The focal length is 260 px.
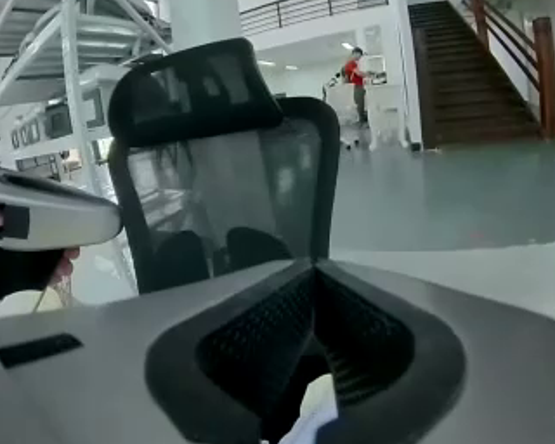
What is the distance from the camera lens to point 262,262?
0.523 m

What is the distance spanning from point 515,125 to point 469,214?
6.253 ft

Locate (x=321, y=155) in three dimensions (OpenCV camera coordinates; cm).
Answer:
(7.5, -11.3, 43.6)

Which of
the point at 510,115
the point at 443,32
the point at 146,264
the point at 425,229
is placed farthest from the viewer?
the point at 443,32

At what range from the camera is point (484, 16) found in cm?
236.7

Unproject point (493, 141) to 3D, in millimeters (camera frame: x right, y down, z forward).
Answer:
(2195, -686, 2038)

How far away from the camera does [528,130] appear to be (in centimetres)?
184.6

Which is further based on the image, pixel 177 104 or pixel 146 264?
pixel 146 264

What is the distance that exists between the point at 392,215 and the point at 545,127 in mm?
2135

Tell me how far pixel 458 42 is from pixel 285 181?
443.1 cm

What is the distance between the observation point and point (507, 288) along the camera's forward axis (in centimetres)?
94.7

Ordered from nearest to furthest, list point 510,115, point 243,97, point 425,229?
point 243,97 < point 425,229 < point 510,115

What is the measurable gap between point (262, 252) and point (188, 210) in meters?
0.176

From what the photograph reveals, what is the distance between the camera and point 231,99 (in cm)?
40.7

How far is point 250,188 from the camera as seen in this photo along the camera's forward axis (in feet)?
1.609

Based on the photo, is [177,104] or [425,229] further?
[425,229]

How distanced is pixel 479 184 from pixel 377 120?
1763 mm

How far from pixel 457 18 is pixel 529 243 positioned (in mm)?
4789

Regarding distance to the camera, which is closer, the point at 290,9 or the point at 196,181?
the point at 196,181

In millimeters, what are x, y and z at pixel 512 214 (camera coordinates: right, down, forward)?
(1183, 45, 1052)

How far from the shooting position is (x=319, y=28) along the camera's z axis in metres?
4.817

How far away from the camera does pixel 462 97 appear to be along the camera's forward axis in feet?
7.824

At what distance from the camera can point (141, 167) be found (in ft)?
1.874
